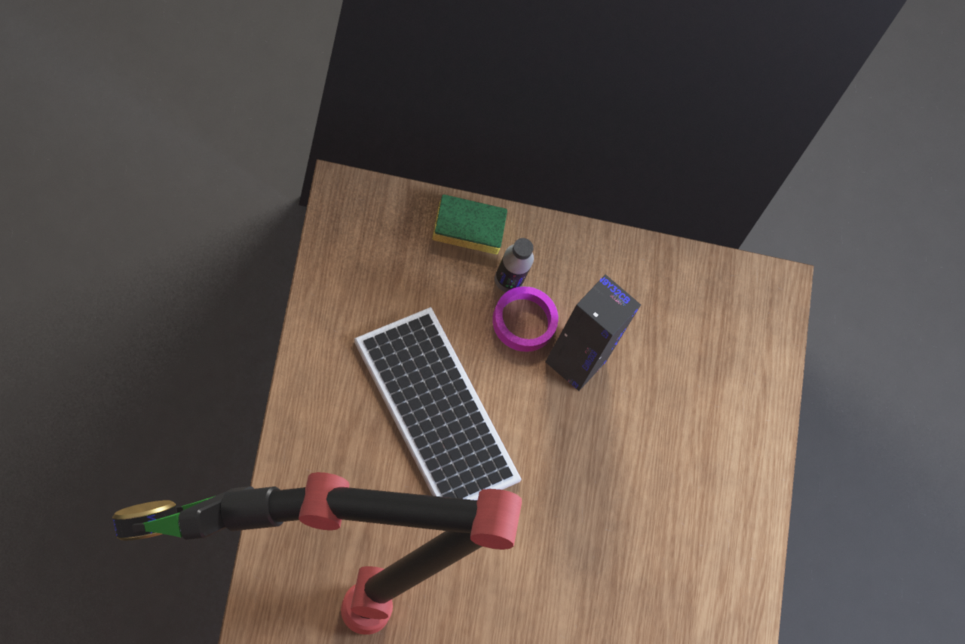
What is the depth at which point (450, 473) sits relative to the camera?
125.33 inches

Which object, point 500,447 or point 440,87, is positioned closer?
point 500,447

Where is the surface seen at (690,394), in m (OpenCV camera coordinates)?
(0.319, 0.112, 3.317)

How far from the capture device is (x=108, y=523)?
12.750ft

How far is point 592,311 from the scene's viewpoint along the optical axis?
3.09 metres

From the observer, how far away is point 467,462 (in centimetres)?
319.4

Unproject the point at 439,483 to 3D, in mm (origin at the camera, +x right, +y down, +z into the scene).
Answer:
(-63, 236, 3175)

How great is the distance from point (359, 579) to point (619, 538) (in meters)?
0.43

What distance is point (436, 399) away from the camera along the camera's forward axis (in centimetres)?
322.4

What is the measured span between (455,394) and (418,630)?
14.28 inches

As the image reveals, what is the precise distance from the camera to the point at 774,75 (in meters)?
3.50

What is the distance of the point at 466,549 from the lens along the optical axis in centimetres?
269.7

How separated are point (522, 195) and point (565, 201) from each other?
0.08 m

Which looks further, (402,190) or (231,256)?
(231,256)

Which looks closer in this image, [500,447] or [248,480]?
[500,447]

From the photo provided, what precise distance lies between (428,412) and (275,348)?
0.92m

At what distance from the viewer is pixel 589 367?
3.20m
